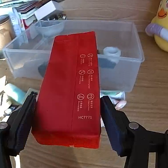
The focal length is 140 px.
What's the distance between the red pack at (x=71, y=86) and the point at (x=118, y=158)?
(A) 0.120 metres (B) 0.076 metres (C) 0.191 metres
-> (A) 0.120 metres
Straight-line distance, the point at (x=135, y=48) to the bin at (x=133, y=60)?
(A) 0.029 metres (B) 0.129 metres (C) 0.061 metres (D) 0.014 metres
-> (C) 0.061 metres
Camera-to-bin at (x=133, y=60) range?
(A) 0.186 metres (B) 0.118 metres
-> (A) 0.186 metres
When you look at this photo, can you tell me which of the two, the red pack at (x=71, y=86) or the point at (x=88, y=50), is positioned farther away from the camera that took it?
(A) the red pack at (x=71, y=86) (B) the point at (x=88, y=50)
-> (B) the point at (x=88, y=50)
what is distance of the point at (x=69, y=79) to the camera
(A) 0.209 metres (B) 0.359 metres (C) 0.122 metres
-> (C) 0.122 metres
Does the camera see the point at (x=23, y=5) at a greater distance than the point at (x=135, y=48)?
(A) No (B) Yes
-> (B) Yes
